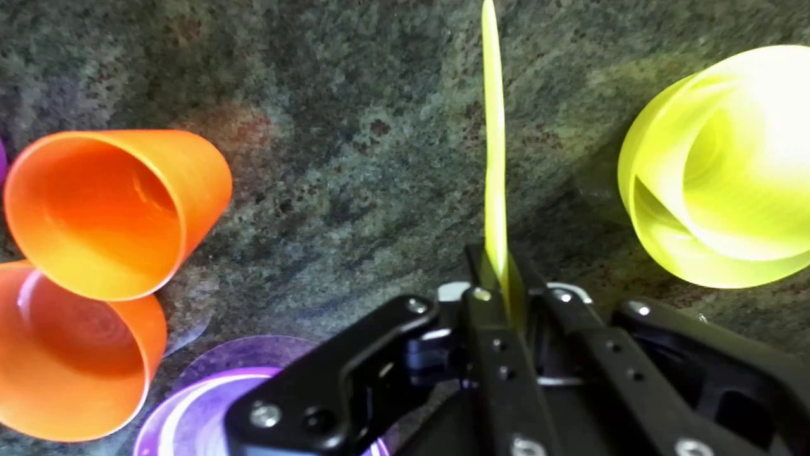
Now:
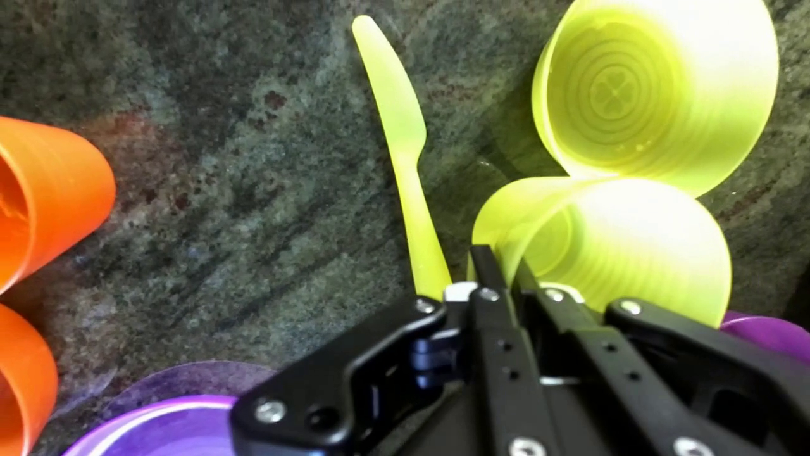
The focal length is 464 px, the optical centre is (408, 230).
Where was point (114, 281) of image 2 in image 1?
[220, 264]
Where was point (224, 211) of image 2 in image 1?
[320, 219]
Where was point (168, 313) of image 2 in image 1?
[261, 297]
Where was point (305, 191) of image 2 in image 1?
[394, 211]
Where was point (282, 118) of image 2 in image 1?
[384, 145]
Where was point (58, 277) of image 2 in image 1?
hidden
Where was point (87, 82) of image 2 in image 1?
[218, 93]
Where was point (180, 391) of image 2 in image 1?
[261, 361]
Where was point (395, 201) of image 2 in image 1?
[474, 231]
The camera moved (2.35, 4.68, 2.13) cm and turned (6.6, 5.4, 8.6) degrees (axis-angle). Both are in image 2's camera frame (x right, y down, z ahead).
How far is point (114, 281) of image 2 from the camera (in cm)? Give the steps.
In image 1: (220, 264)
Lens distortion: small
With the camera's turn undone = (220, 264) rotated by (-6.6, -5.4, -8.6) degrees = (175, 354)
Shift in y = 354 − 281 = 73 px
Pixels from centre = 354 − 230 = 124 px
Depth = (focal length × move down − pixels from centre × move ahead) / shift = (464 × 4.68 − 124 × 2.13) / 73 = (2171.52 − 264.12) / 73 = 1907.4 / 73 = 26.1 cm
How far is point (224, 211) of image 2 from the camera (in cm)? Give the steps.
In image 1: (320, 219)
Lens distortion: small
With the camera's turn undone = (320, 219) rotated by (-6.6, -5.4, -8.6) degrees = (277, 290)
Shift in y = 290 − 211 = 79 px
Pixels from centre = 290 − 230 = 60 px
Depth = (focal length × move down − pixels from centre × move ahead) / shift = (464 × 4.68 − 60 × 2.13) / 79 = (2171.52 − 127.8) / 79 = 2043.72 / 79 = 25.9 cm
